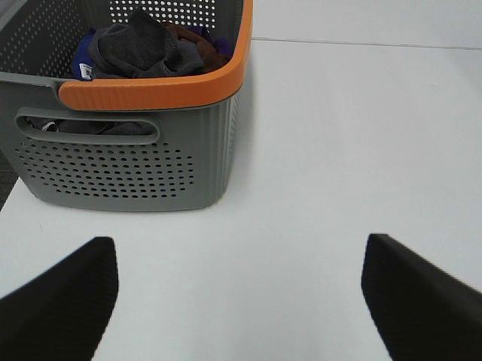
Prompt: Does the left half of the photo contain more or less of the grey perforated basket seen at (129, 161) than the right half?
(A) less (B) more
Response: B

Prompt: Suppose the picture is rotated 270 degrees counterclockwise. Is the dark charcoal towel seen at (139, 49) then in the bottom or top half?
(A) bottom (B) top
Response: B

